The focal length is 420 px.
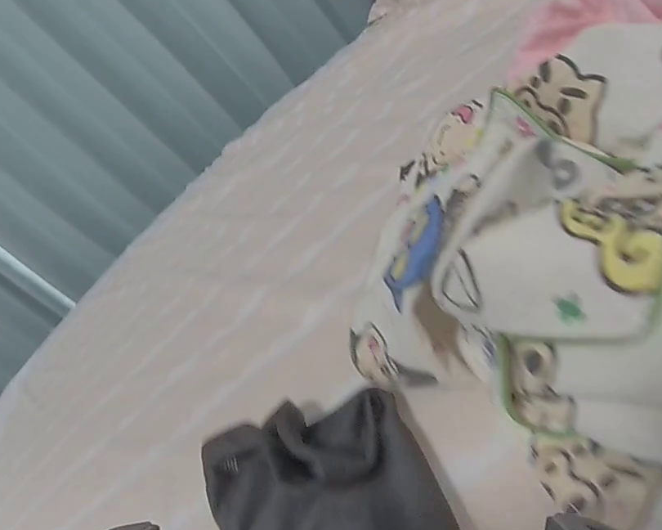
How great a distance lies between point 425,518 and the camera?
13.0cm

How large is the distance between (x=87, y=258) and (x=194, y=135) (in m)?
0.549

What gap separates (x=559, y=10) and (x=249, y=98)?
48.35 inches

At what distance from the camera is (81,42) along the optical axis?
3.472 feet

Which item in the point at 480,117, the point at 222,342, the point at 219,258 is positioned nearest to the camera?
the point at 480,117

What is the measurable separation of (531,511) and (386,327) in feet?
0.301

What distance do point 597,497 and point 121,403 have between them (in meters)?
0.444

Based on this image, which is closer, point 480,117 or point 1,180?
point 480,117

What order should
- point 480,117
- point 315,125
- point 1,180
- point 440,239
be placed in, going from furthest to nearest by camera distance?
point 1,180 → point 315,125 → point 480,117 → point 440,239

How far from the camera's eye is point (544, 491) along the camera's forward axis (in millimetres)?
124

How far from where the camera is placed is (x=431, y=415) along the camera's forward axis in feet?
0.583

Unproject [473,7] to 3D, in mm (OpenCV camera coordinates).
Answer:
(193, -359, 529)

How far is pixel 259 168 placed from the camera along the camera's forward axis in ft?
2.140

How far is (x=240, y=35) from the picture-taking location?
118.5cm

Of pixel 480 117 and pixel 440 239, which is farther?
pixel 480 117

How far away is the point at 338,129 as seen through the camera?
52.7 cm

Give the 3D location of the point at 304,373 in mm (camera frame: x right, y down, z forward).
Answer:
(-17, 66, 255)

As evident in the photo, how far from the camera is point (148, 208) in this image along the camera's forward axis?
52.06 inches

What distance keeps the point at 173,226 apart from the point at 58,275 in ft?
2.685

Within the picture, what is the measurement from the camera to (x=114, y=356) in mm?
534

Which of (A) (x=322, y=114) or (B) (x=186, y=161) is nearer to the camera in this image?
(A) (x=322, y=114)

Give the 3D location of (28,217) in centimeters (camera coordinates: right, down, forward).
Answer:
(-97.7, -17.6, 120.5)

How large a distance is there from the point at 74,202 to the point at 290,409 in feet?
4.383
